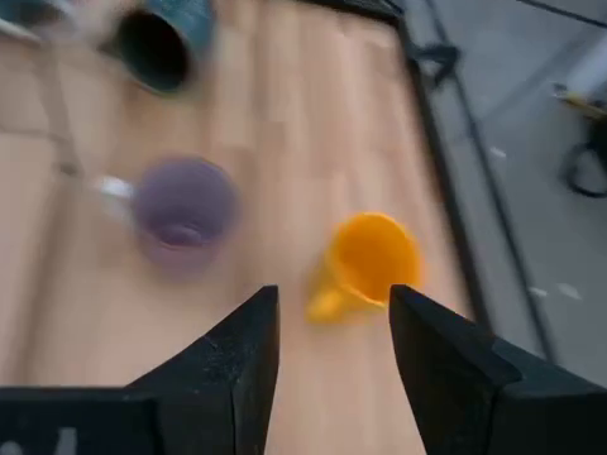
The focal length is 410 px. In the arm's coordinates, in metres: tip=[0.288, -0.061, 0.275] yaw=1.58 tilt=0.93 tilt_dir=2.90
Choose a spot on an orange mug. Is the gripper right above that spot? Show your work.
Orange mug: pixel (367, 258)
Where the gripper would land: (205, 417)
Offset right in the picture ~ 0.134 m
Offset up in the picture ~ 0.145 m
Picture right, in the arm's axes = (cos(yaw), sin(yaw)) = (cos(1.58), sin(1.58)) = (-0.009, 1.000)
Picture up, in the arm's axes = (-sin(yaw), cos(yaw)) = (-1.000, -0.009)
Move = offset right * picture right + offset up * picture up = 0.134 * (-0.009, 1.000) + 0.145 * (-1.000, -0.009) = (-0.146, 0.133) m
Target = tip + move = (0.288, -0.061) + (-0.146, 0.133) = (0.142, 0.072) m
Length of the move = sqrt((-0.146)**2 + 0.133**2) = 0.197 m
Lined up (within 0.02 m)? 0.197 >= 0.02, so no
